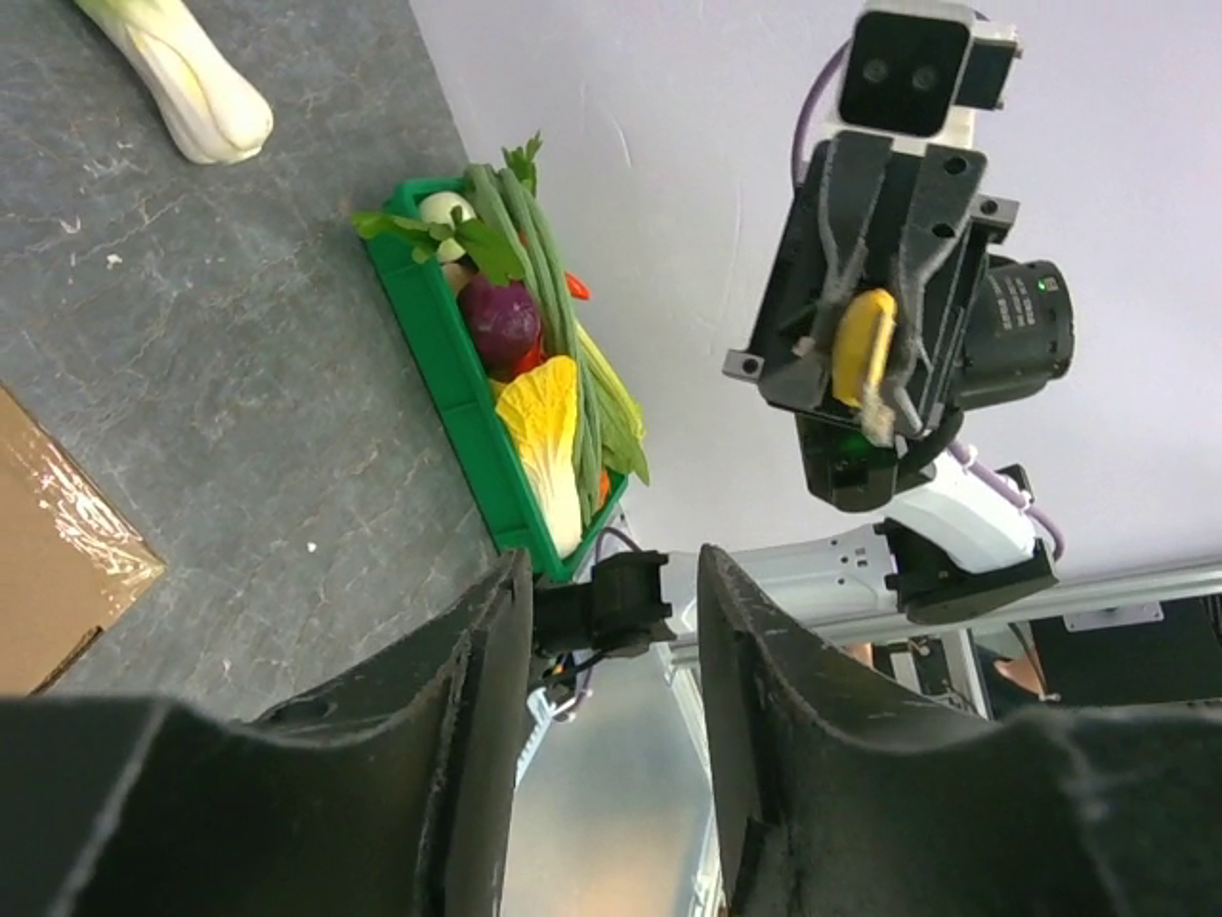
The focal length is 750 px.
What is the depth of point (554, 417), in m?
0.651
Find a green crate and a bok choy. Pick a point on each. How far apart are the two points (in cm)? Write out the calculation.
Green crate: at (455, 392), depth ≈ 64.8 cm
Bok choy: at (191, 92), depth ≈ 43.6 cm
Difference across the image ≈ 19.2 cm
Depth difference = 64.8 − 43.6 = 21.2 cm
Distance = √(difference across the image² + depth difference²) = √(19.2² + 21.2²) = 28.6 cm
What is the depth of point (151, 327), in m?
0.422
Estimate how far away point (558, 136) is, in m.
0.851
